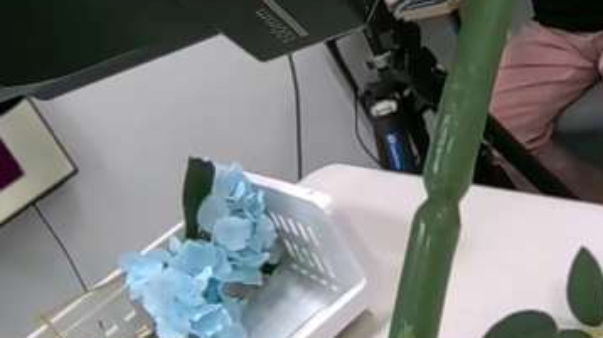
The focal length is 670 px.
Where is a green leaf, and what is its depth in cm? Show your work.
Pixel: (586, 286)
Opposite edges: (586, 249), (586, 325)
Apparent size = 325 - 249 = 76 px
Physical size ≈ 5.6 cm
Depth = focal length · physical size / apparent size = 670 · 5.6 / 76 = 49.4 cm
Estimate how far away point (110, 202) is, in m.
2.203
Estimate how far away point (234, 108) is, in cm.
240.5
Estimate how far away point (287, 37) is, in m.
0.122
